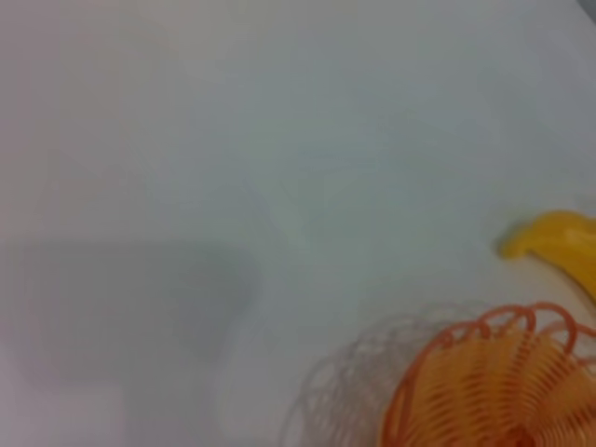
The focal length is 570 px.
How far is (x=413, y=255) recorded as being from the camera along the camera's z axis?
330 mm

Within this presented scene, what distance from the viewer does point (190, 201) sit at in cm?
27.2

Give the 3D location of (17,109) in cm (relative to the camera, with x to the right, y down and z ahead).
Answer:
(-12.0, -5.1, 25.2)

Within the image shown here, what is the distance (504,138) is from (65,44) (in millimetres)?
333

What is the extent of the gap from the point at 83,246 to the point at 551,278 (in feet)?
0.993

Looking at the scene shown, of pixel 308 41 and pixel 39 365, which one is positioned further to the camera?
pixel 308 41

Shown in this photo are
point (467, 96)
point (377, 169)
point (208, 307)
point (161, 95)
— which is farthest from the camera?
point (467, 96)

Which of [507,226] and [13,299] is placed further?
[507,226]

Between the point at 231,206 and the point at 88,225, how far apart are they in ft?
0.232

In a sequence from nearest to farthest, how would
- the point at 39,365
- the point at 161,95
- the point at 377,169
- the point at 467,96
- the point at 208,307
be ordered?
the point at 39,365, the point at 208,307, the point at 161,95, the point at 377,169, the point at 467,96

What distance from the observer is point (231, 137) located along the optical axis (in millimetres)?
308

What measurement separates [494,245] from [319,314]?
16.0cm

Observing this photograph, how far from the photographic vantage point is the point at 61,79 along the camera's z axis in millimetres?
272

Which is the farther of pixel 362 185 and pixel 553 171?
pixel 553 171

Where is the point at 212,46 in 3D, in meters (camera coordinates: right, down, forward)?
(-0.047, -0.108, 0.342)

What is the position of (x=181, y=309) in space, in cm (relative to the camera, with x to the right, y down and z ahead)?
(-4.7, 3.5, 23.9)

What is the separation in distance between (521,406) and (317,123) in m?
0.194

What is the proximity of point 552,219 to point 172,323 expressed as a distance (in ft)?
0.868

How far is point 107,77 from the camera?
287 mm

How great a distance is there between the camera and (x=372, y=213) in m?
0.333

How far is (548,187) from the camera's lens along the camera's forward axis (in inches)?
17.80

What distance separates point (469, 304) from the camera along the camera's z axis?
0.332 metres

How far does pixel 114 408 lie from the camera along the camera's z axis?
20.5 cm
